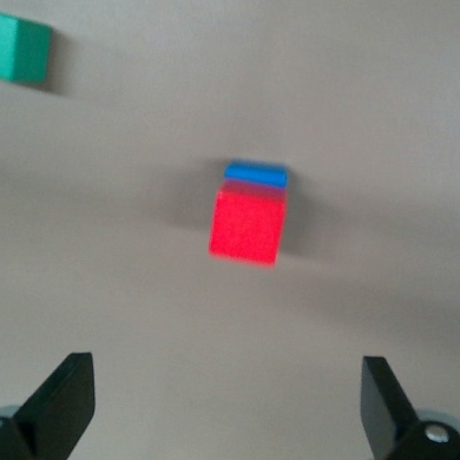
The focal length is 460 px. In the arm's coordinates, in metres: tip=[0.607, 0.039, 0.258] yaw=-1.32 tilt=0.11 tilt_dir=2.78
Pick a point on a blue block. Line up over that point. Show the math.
Blue block: pixel (268, 175)
Where the gripper would land: (259, 239)
Offset right in the image: about 0.004 m
Offset up in the image: about 0.036 m
Image right, in the arm's axes = (cos(yaw), sin(yaw)) = (cos(-1.32), sin(-1.32)) = (0.248, -0.969)
Image up, in the arm's axes = (-sin(yaw), cos(yaw)) = (0.969, 0.248)
Move = offset right * image right + offset up * image up = 0.004 * (0.248, -0.969) + 0.036 * (0.969, 0.248) = (0.036, 0.005) m
Target = tip + move = (0.607, 0.039) + (0.036, 0.005) = (0.643, 0.044) m
Length of the move = sqrt(0.036^2 + 0.005^2) = 0.036 m
Lined up already (within 0.02 m)? 0.036 >= 0.02, so no
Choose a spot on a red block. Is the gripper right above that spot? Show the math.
Red block: pixel (250, 210)
Where the gripper would land: (259, 239)
Offset right in the image: about -0.005 m
Offset up in the image: about 0.021 m
Image right, in the arm's axes = (cos(yaw), sin(yaw)) = (cos(-1.32), sin(-1.32)) = (0.248, -0.969)
Image up, in the arm's axes = (-sin(yaw), cos(yaw)) = (0.969, 0.248)
Move = offset right * image right + offset up * image up = -0.005 * (0.248, -0.969) + 0.021 * (0.969, 0.248) = (0.019, 0.010) m
Target = tip + move = (0.607, 0.039) + (0.019, 0.010) = (0.626, 0.049) m
Length of the move = sqrt(0.019^2 + 0.010^2) = 0.021 m
Lined up (within 0.02 m)? 0.021 >= 0.02, so no
